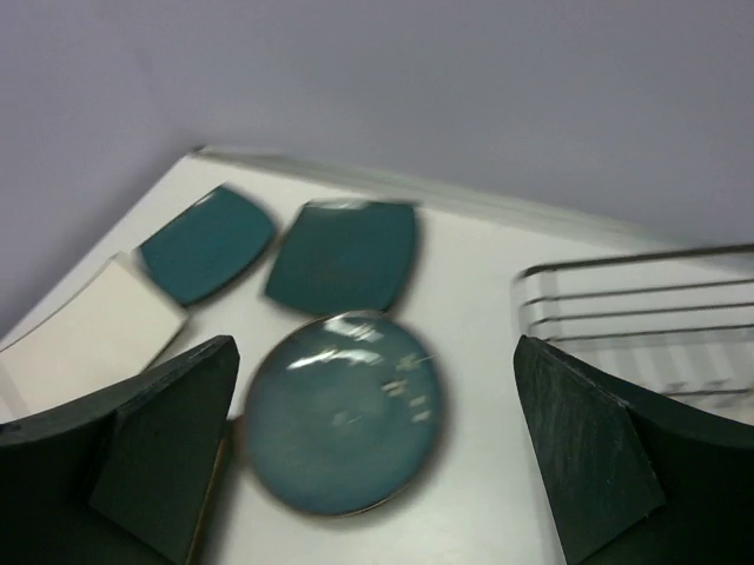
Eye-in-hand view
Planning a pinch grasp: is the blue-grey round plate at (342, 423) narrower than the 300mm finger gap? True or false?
true

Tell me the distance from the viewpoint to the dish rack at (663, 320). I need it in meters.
0.432m

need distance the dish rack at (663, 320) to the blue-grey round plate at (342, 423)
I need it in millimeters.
320mm

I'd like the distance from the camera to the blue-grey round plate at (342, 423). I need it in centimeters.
45.3cm

